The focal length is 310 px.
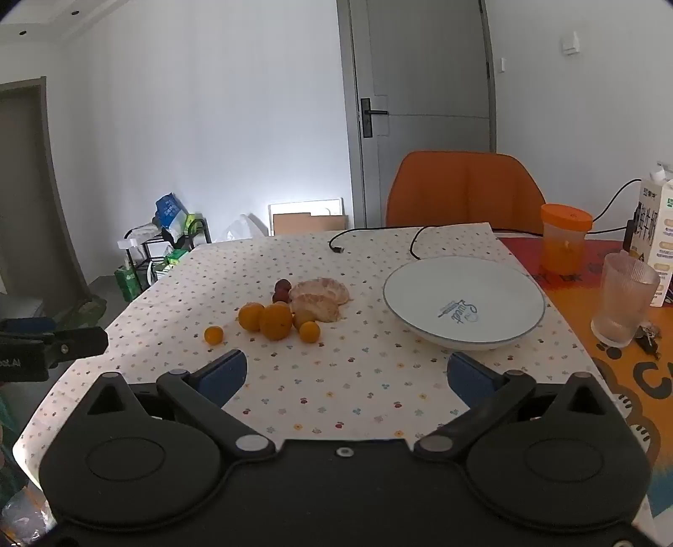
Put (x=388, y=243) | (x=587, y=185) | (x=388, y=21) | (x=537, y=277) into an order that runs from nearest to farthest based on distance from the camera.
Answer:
(x=537, y=277) < (x=388, y=243) < (x=587, y=185) < (x=388, y=21)

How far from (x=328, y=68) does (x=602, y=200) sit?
5.062 feet

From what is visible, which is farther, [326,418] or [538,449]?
[326,418]

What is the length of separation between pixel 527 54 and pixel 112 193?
2.859m

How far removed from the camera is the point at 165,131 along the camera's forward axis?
170.2cm

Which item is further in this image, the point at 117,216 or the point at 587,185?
the point at 117,216

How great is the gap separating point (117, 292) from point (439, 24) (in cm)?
299.1

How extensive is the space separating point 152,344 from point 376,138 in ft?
5.363

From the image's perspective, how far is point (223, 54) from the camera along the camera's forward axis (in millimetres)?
1478

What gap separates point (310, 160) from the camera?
5.816ft

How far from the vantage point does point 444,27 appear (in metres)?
1.319

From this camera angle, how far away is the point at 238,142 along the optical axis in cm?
174.0

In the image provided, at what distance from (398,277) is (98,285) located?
2896mm

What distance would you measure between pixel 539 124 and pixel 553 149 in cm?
16.1

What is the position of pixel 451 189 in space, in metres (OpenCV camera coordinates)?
(0.298, -0.251, 0.832)

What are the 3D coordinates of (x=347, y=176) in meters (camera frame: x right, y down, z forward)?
(0.010, -0.601, 1.805)

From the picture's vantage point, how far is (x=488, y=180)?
2.669 ft

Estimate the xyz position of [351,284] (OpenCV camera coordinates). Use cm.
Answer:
(0.8, 1.0, 48.5)

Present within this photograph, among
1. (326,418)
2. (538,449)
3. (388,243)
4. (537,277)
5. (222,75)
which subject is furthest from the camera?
(222,75)

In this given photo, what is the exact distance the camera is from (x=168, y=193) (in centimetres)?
189.9

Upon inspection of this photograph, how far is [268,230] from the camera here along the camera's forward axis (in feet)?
6.370

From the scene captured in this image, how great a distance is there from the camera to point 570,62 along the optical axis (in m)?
0.714

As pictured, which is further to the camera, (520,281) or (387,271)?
(387,271)
